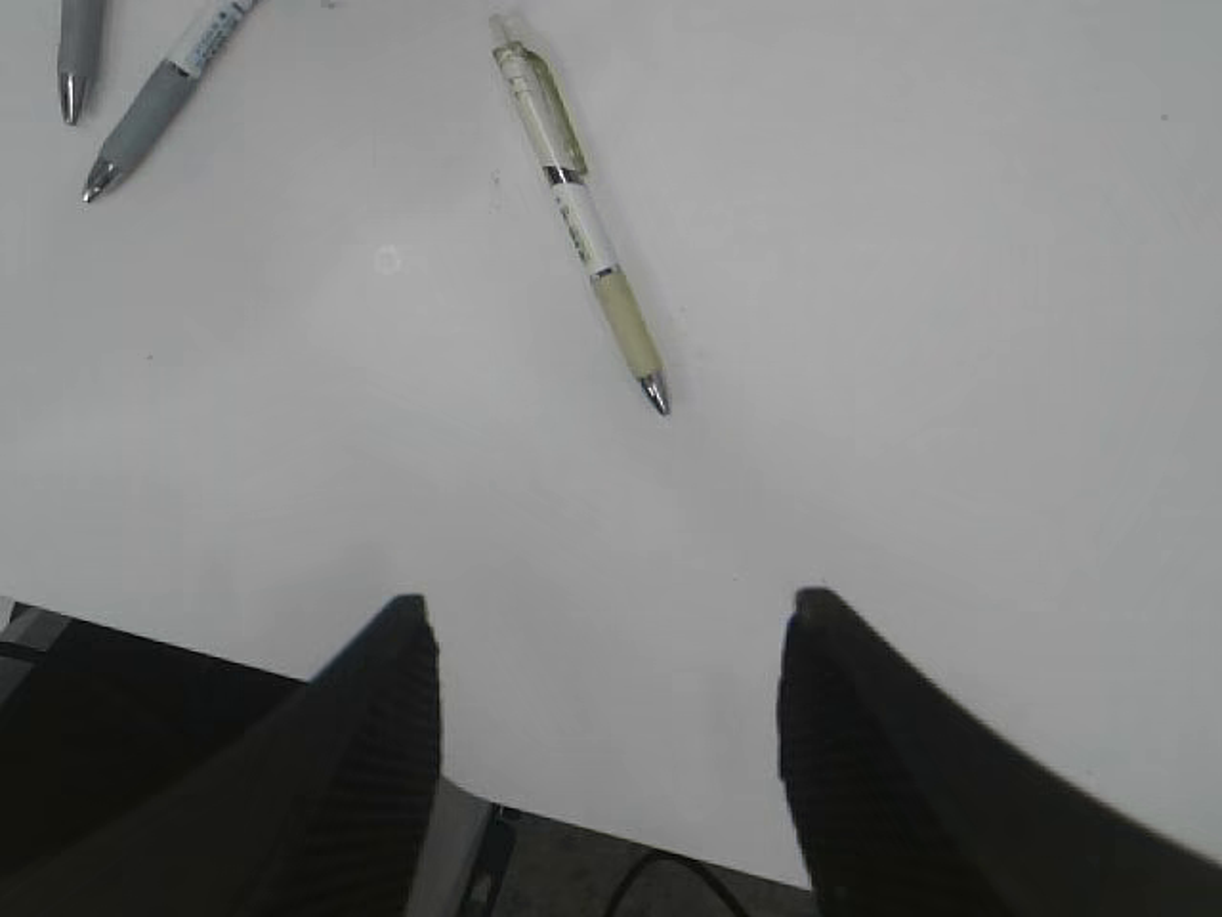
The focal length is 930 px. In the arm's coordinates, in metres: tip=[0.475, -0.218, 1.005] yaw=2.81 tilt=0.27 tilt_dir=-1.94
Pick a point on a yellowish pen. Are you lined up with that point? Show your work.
Yellowish pen: at (577, 209)
Going straight down, the gripper lands at: (588, 398)
Offset right in the image ≈ -0.003 m
Offset up in the image ≈ 0.067 m
Image right, in the arm's axes = (cos(yaw), sin(yaw)) = (cos(2.81), sin(2.81)) = (-0.946, 0.326)
Image up, in the arm's axes = (-sin(yaw), cos(yaw)) = (-0.326, -0.946)
Move = offset right × image right + offset up × image up = -0.003 × (-0.946, 0.326) + 0.067 × (-0.326, -0.946) = (-0.019, -0.064) m
New position = tip + move = (0.475, -0.218) + (-0.019, -0.064) = (0.456, -0.282) m
Length of the move = √((-0.019)² + (-0.064)²) = 0.067 m
Lined up (within 0.02 m)? 0.067 ≥ 0.02, so no
